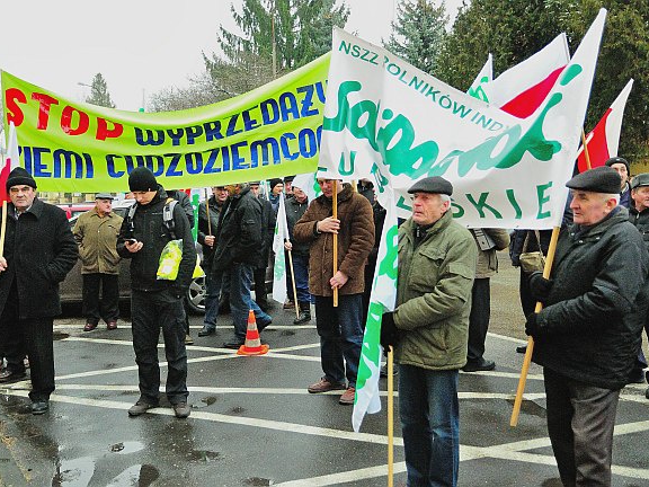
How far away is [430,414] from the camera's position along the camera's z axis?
12.9ft

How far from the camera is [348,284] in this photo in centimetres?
590

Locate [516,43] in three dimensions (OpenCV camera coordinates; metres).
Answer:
(6.46, -6.72, 23.57)

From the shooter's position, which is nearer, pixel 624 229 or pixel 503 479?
pixel 624 229

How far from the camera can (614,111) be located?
228 inches

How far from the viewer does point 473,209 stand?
176 inches

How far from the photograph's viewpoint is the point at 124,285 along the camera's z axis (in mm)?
9951

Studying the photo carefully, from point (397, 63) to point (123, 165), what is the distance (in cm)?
280

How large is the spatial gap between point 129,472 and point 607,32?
18120mm

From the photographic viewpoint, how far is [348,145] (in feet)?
16.0

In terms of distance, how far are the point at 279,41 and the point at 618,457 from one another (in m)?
43.3

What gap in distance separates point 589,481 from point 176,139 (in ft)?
14.0

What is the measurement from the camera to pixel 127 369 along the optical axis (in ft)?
24.0

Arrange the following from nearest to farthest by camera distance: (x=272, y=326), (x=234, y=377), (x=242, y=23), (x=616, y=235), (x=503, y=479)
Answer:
(x=616, y=235)
(x=503, y=479)
(x=234, y=377)
(x=272, y=326)
(x=242, y=23)

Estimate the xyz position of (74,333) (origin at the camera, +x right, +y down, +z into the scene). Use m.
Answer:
(-3.30, 1.19, 9.24)

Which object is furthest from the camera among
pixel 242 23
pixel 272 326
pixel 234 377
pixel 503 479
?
pixel 242 23

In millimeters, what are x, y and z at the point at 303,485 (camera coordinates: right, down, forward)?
(-129, 1499, 4339)

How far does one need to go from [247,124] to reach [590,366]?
3.71 m

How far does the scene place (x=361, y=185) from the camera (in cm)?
934

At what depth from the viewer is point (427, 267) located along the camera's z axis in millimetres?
3957

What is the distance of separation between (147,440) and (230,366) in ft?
7.07

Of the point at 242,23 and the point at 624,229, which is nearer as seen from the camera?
the point at 624,229

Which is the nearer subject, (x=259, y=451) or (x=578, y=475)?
(x=578, y=475)
